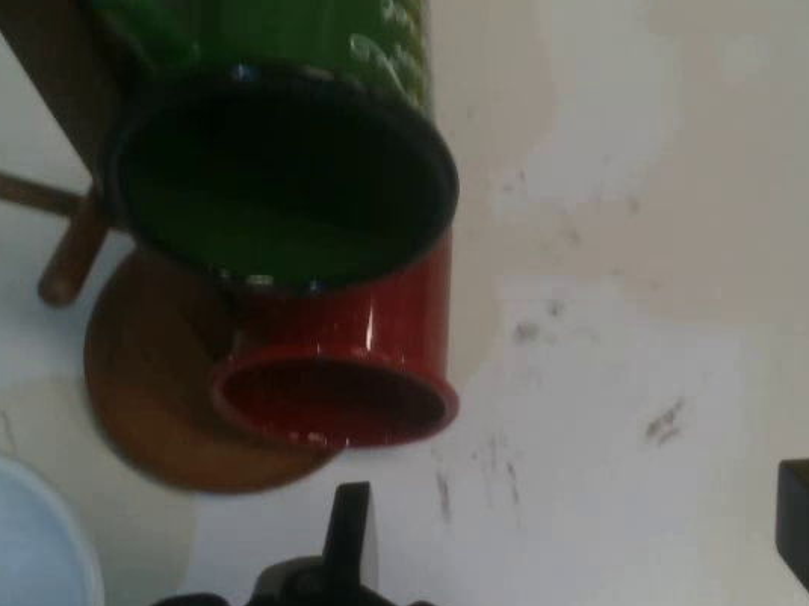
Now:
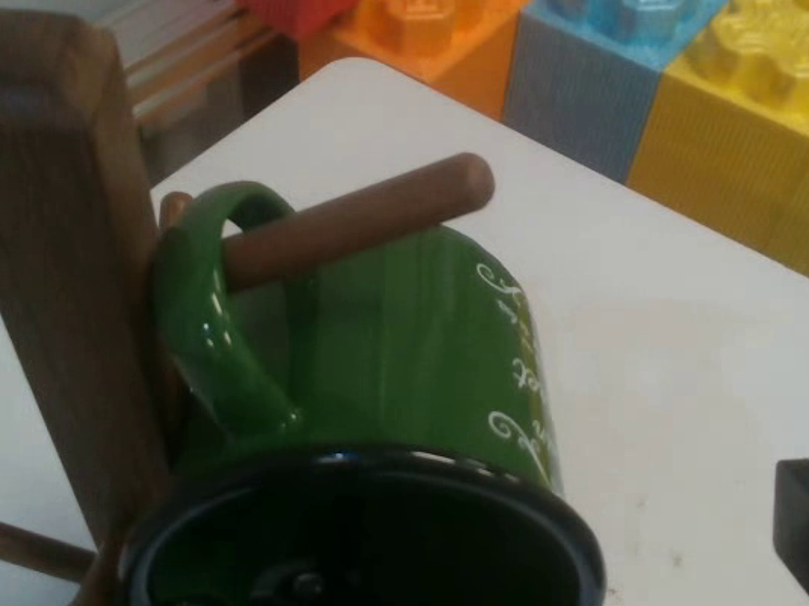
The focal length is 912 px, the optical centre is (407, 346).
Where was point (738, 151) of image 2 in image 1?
out of view
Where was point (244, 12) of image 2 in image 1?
out of view
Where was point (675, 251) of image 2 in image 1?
out of view
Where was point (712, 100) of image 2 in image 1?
out of view
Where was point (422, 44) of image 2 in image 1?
out of view
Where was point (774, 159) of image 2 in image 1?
out of view
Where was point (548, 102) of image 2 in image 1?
out of view
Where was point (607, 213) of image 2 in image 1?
out of view
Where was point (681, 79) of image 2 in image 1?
out of view
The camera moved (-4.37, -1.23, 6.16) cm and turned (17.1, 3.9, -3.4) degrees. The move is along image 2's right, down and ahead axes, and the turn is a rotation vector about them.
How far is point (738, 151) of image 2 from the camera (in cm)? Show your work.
In image 1: out of view, so can't triangulate
Estimated depth ~ 101.5 cm
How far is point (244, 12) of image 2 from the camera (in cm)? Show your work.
In image 1: out of view, so can't triangulate
Estimated depth ~ 90.6 cm
